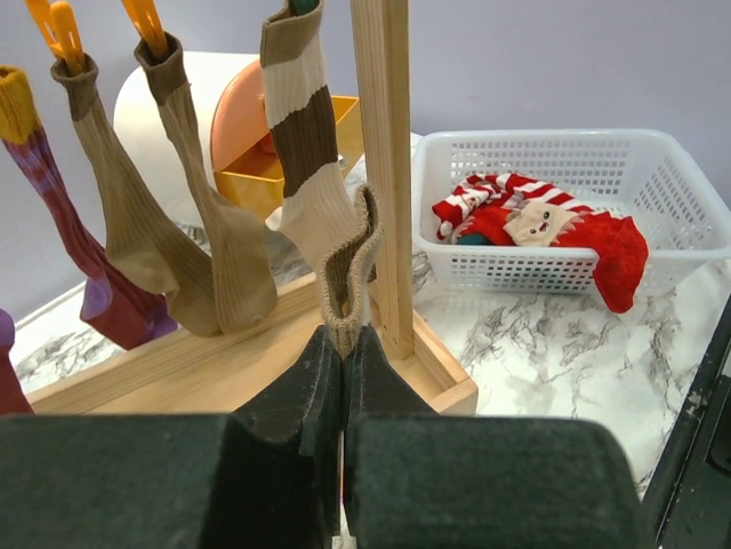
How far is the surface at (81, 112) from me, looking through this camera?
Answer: About 12.5 in from the camera.
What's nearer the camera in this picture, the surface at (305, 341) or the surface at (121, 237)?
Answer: The surface at (121, 237), it seems.
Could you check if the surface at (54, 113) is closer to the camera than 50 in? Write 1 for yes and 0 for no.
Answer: 1
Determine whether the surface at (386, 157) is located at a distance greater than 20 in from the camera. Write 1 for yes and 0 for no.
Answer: 0
